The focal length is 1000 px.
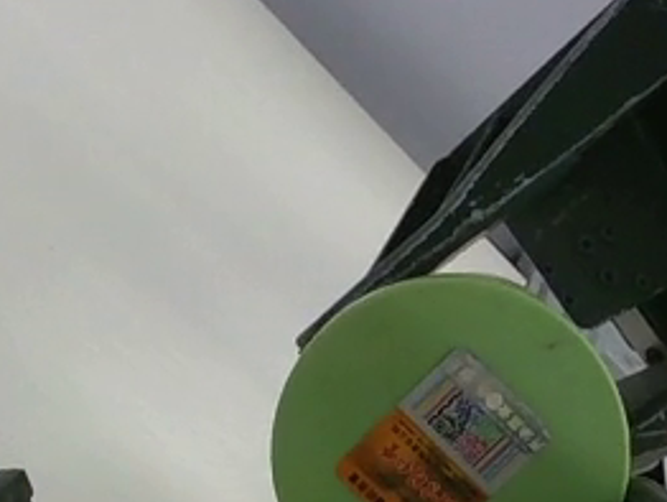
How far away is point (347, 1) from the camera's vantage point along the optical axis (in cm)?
79.2

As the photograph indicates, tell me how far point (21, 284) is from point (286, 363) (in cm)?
17.2

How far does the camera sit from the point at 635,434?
20.9cm

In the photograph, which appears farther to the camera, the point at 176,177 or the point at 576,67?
the point at 176,177

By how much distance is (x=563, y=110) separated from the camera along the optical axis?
213mm

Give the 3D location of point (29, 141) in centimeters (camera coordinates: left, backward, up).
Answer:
(16.9, -55.8, 6.0)

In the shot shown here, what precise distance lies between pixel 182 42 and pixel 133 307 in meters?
0.207

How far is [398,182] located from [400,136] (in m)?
0.095

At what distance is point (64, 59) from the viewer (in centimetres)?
60.2

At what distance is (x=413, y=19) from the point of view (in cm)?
78.3

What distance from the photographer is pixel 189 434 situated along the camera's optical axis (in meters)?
0.540

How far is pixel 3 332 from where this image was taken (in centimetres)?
49.4

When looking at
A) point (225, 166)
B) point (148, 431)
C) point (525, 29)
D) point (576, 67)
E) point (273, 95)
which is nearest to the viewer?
point (576, 67)

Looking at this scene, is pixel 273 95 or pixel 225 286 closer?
pixel 225 286

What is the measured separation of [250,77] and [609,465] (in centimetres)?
59.8

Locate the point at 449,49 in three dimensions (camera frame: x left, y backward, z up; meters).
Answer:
(-0.088, -0.788, 0.152)

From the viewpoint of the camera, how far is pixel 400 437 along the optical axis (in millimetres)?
136

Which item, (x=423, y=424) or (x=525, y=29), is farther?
(x=525, y=29)

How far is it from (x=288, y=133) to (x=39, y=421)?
0.977 feet

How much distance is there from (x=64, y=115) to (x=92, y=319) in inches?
5.03

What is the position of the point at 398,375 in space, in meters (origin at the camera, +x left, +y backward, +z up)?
(-0.009, -0.137, -0.017)

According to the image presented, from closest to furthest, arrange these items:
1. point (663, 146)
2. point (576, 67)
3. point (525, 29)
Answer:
point (576, 67) < point (663, 146) < point (525, 29)

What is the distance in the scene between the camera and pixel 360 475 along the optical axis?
0.137 m
